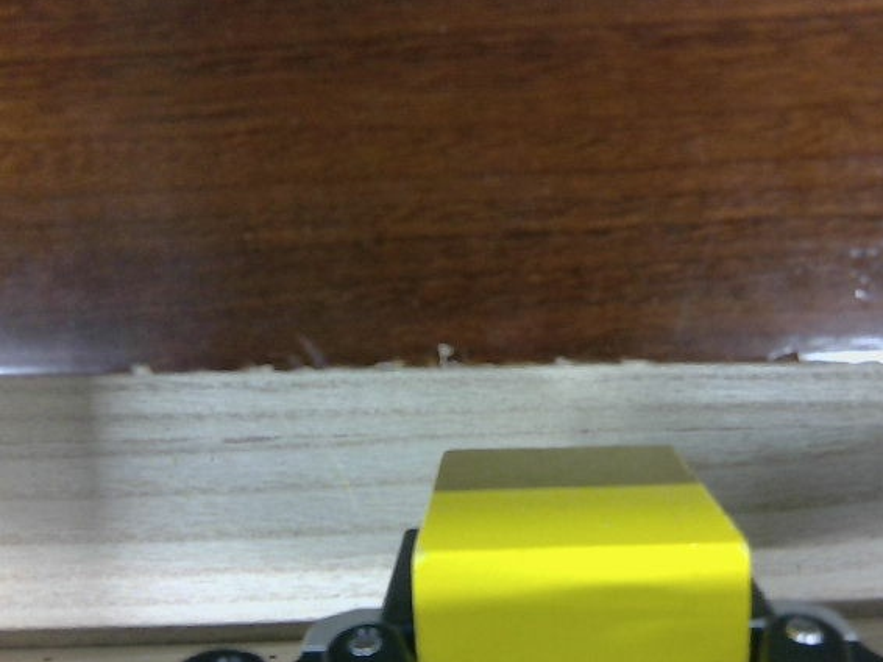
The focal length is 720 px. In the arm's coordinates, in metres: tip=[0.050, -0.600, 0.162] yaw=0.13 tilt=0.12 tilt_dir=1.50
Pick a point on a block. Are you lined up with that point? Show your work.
Block: at (578, 569)
Going straight down, the gripper lands at: (559, 565)
Error right in the picture ≈ -0.001 m
Error up in the picture ≈ 0.016 m
Picture right, in the arm's axes = (cos(yaw), sin(yaw)) = (cos(0.13), sin(0.13)) = (0.992, 0.130)
Picture up, in the arm's axes = (-sin(yaw), cos(yaw)) = (-0.130, 0.992)
Move = error right · picture right + error up · picture up = -0.001 · (0.992, 0.130) + 0.016 · (-0.130, 0.992) = (-0.003, 0.016) m
Goal = tip + move = (0.050, -0.600) + (-0.003, 0.016) = (0.047, -0.584) m
Length of the move = √((-0.003)² + 0.016²) = 0.016 m
Lined up (within 0.02 m)? 0.016 < 0.02, so yes
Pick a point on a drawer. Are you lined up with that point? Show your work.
Drawer: at (236, 491)
Going straight down, the gripper lands at: (559, 565)
Error right in the picture ≈ -0.087 m
Error up in the picture ≈ 0.006 m
Picture right, in the arm's axes = (cos(yaw), sin(yaw)) = (cos(0.13), sin(0.13)) = (0.992, 0.130)
Picture up, in the arm's axes = (-sin(yaw), cos(yaw)) = (-0.130, 0.992)
Move = error right · picture right + error up · picture up = -0.087 · (0.992, 0.130) + 0.006 · (-0.130, 0.992) = (-0.087, -0.005) m
Goal = tip + move = (0.050, -0.600) + (-0.087, -0.005) = (-0.037, -0.605) m
Length of the move = √((-0.087)² + (-0.005)²) = 0.087 m
Lined up (within 0.02 m)? 0.087 ≥ 0.02, so no
